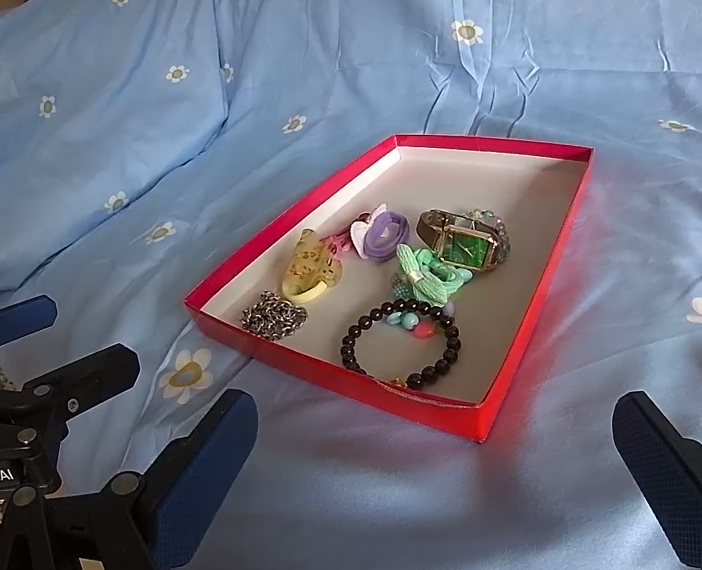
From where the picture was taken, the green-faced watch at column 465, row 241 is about 0.253 m away.
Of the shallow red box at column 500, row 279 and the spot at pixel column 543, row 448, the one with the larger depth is the shallow red box at column 500, row 279.
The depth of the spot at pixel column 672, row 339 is 0.165 m.
